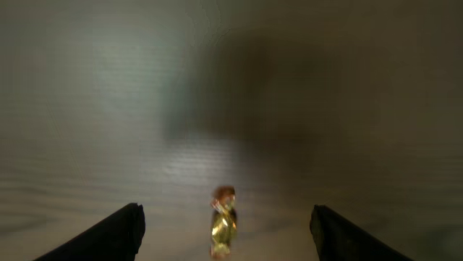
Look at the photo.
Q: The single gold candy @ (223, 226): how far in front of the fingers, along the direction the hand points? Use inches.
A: 3.5
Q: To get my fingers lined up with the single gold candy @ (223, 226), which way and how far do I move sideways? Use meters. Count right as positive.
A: -0.015
